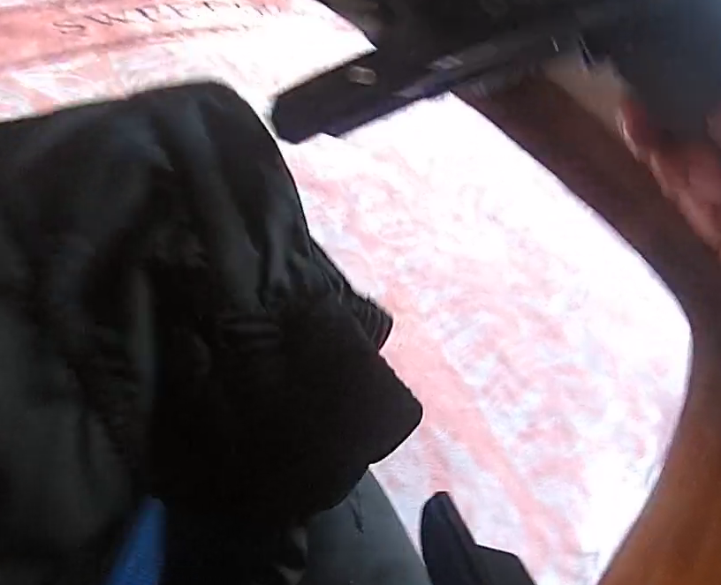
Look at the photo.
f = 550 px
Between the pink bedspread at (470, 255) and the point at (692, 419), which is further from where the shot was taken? That would be the point at (692, 419).
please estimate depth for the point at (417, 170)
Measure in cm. 44.4 centimeters, roughly.
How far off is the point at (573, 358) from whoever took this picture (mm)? Looks like 365 millimeters.
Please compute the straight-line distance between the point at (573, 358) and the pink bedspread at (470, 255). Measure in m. Somewhere around 0.105 meters.
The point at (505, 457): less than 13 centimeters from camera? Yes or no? No.
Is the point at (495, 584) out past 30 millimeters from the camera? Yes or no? Yes.
